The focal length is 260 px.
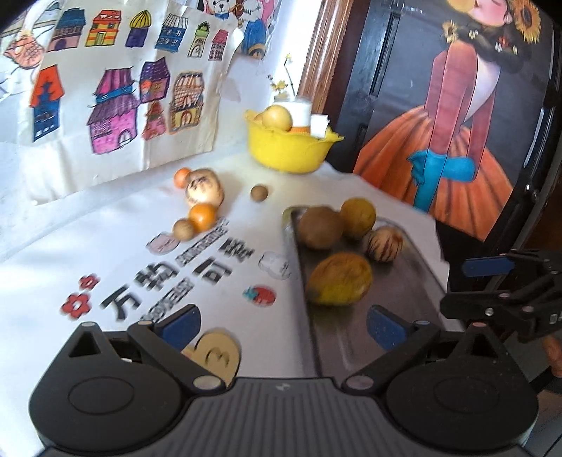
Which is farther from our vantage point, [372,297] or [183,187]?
[183,187]

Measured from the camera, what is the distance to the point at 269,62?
0.50 meters

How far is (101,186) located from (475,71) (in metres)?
1.01

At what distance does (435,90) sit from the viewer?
2.003 ft

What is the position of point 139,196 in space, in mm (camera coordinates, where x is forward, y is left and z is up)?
(336, 211, 70)

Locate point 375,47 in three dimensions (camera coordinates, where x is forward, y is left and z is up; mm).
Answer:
(602, -288, 613)

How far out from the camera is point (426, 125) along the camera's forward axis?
68.0 centimetres

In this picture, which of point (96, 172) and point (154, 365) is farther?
point (96, 172)

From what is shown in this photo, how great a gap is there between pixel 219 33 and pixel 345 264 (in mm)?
417

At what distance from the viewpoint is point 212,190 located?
316mm

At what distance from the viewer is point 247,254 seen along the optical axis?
0.29 metres

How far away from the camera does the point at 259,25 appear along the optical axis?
400mm

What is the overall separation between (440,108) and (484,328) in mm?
839

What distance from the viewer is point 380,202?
21.14 inches

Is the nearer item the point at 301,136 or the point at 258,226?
the point at 258,226

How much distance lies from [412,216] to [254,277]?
0.42 m

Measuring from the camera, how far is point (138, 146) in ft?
1.01

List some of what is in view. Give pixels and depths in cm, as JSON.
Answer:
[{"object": "table", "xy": [115, 227], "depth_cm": 27.0}]
